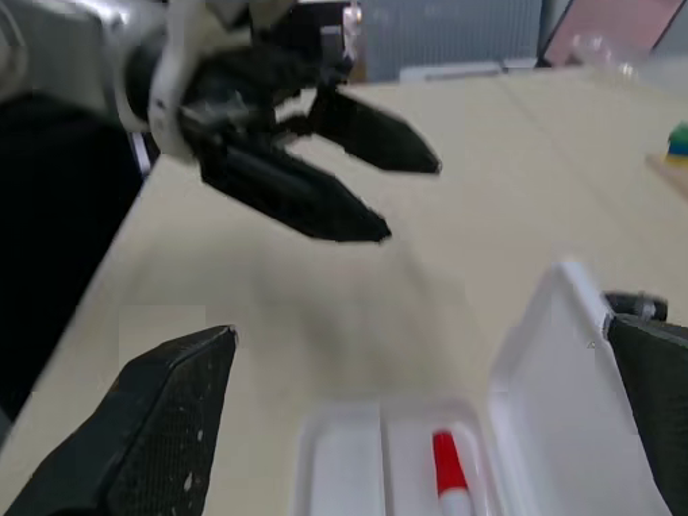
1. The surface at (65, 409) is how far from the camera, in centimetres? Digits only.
28.6
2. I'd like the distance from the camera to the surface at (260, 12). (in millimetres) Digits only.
219
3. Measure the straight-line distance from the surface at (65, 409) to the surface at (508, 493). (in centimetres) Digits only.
23.1
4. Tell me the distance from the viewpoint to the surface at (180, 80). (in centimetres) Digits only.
22.5
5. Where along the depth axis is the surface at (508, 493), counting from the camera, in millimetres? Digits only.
208
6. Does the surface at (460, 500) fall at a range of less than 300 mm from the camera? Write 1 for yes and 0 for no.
1
